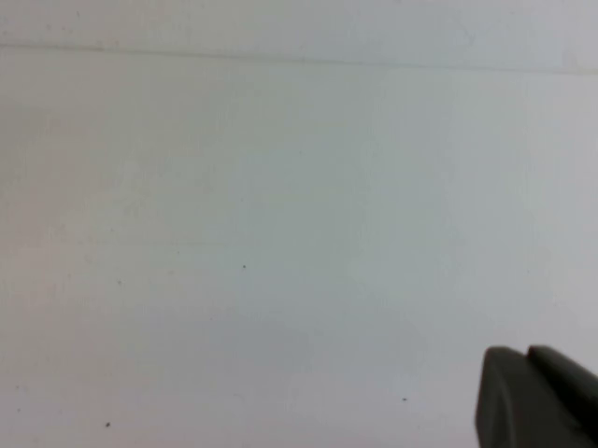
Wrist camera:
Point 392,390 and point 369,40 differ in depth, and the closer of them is point 392,390.
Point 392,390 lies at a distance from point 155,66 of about 0.382 metres.
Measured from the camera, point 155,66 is 0.529 metres away.
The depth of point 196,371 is 0.287 metres.
